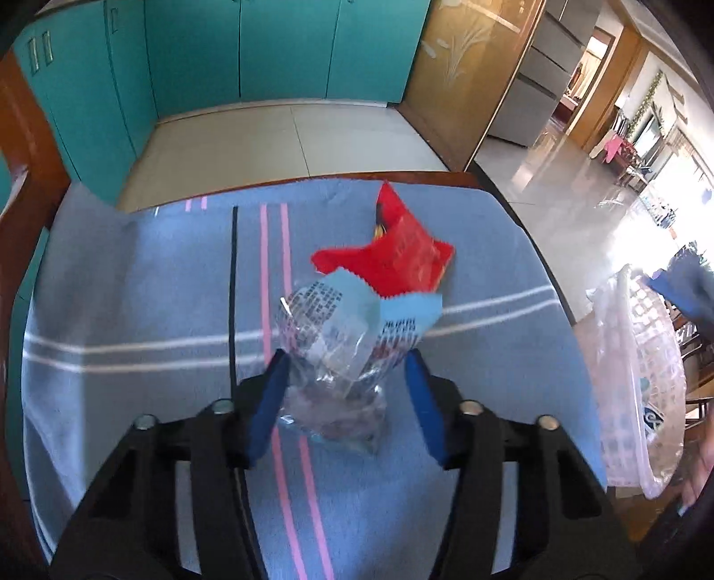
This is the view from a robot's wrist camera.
Question: Depth of the point at (136, 341) from the viewer? Report lengths in centimetres. Digits only.
Answer: 12.9

Question: Find the depth of the red packet. Report lengths in centimetres. Digits only. Write "can't see it" for anything that's not in the picture.
Answer: 13.5

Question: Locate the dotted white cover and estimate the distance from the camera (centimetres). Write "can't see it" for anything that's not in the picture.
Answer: can't see it

